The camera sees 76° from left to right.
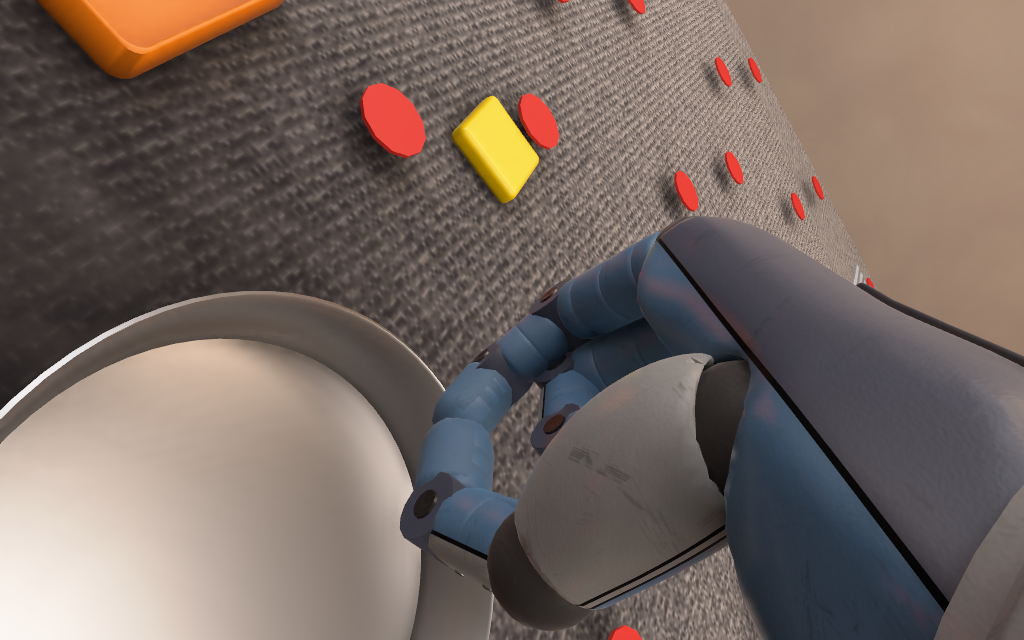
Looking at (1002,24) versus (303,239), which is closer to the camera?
(303,239)

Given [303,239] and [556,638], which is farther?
[556,638]

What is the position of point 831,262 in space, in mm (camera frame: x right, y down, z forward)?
(648, -117, 1320)

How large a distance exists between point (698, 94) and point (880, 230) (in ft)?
3.29

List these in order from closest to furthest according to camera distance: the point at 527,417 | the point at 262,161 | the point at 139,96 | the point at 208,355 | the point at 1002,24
1. the point at 208,355
2. the point at 139,96
3. the point at 262,161
4. the point at 527,417
5. the point at 1002,24

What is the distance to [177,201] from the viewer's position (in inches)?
12.78

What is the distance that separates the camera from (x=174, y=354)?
0.862ft

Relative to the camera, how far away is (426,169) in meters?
0.47

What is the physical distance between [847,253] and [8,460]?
155.9 centimetres

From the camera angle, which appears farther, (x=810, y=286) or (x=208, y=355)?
(x=208, y=355)

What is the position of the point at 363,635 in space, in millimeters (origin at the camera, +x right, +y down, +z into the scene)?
(-72, 153, 316)

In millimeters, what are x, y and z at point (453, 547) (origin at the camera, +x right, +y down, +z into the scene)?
(-10, 38, 110)

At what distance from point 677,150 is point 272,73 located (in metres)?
0.60

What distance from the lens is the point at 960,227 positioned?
1647 millimetres

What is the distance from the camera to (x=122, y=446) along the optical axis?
24.3cm

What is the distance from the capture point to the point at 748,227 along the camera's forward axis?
0.11 metres

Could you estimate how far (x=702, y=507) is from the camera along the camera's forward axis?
0.08 metres

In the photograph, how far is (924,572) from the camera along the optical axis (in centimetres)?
5.3

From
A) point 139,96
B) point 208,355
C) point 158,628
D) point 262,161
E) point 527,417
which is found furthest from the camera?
point 527,417

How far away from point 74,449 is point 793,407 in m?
0.25

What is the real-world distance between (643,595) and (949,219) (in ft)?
5.19

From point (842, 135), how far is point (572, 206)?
4.251 ft

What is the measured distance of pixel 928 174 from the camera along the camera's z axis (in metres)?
1.59
